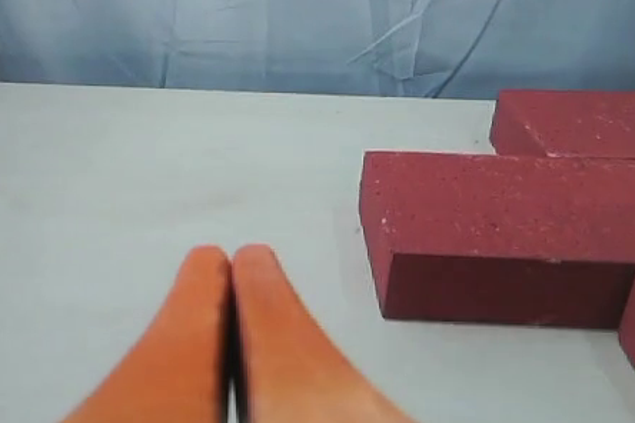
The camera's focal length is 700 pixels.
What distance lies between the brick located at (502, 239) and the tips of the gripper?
325mm.
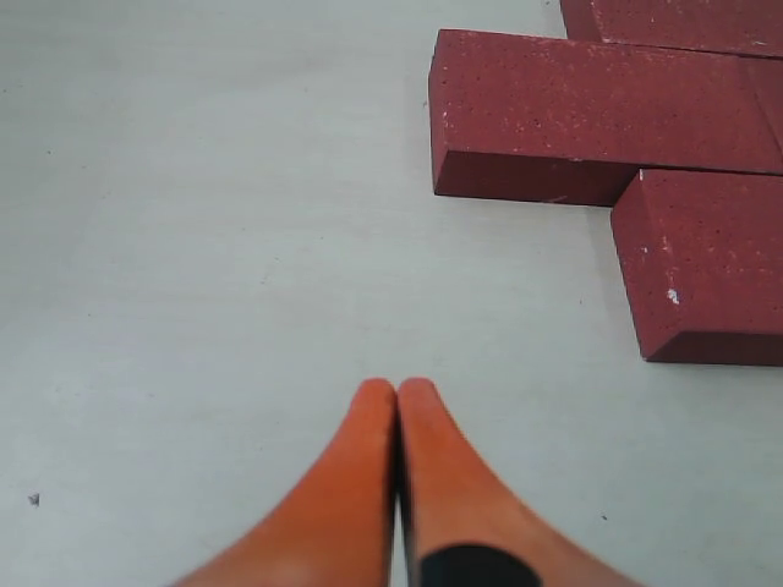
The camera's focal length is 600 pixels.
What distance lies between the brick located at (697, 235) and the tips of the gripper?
325mm.
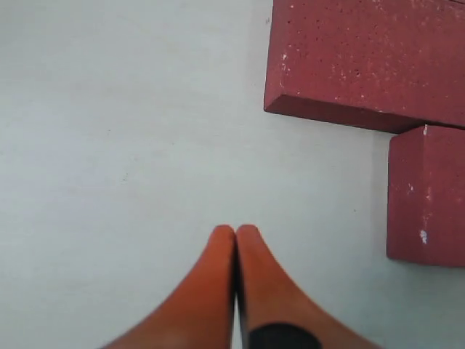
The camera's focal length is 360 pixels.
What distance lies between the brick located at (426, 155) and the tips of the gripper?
248mm.
